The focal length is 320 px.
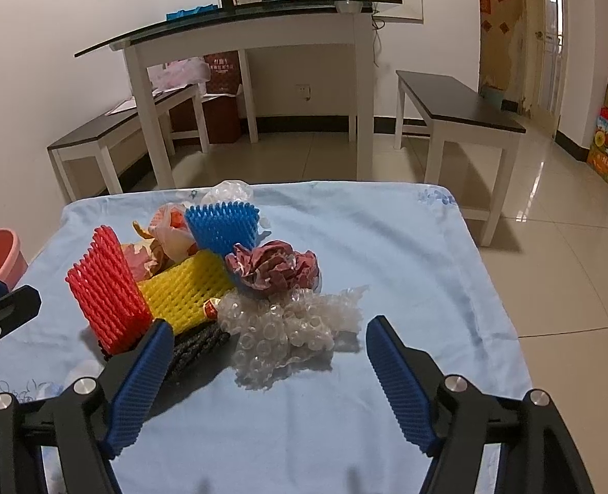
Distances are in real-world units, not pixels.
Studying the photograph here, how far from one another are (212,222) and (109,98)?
150.7cm

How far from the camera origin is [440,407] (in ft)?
0.23

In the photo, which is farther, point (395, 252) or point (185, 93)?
point (185, 93)

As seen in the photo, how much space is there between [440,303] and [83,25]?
64.55 inches

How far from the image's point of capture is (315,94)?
1767mm

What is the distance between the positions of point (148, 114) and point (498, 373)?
36.73 inches

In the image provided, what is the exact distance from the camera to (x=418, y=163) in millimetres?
1531

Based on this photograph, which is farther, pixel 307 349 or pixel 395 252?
pixel 395 252

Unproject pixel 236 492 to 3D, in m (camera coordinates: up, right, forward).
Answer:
(-0.144, -0.035, 0.140)

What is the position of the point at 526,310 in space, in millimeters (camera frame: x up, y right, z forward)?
(-202, 707, 805)

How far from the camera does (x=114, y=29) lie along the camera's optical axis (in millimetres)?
1105

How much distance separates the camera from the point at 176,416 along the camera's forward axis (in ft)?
0.59

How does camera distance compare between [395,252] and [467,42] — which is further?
[467,42]

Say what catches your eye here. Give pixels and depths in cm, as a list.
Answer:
- bubble wrap (295, 328): 20.1 cm

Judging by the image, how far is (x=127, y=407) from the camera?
0.07 metres

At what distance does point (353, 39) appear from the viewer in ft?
1.96

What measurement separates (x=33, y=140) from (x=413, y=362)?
4.416ft

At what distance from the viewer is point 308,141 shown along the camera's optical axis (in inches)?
70.58
